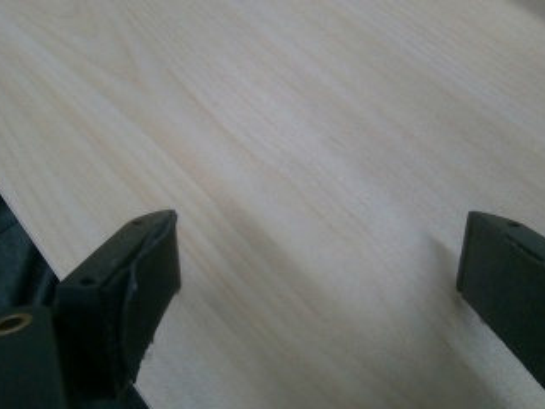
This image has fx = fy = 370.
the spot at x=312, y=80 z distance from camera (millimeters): 131
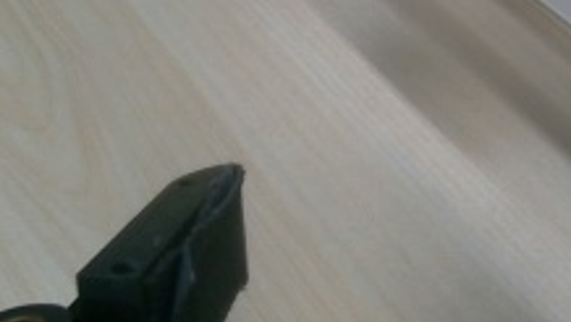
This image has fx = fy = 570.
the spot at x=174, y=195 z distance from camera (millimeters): 90
